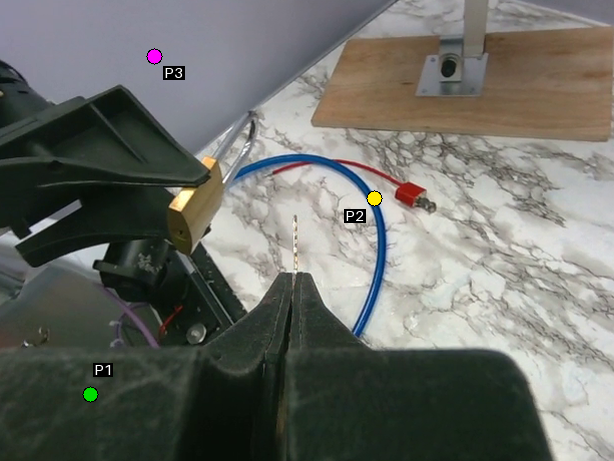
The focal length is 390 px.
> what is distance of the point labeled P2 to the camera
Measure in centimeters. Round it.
58cm
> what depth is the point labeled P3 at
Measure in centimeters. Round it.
66cm
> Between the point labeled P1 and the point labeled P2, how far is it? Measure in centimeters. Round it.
56cm
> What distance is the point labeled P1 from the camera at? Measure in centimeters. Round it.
3cm
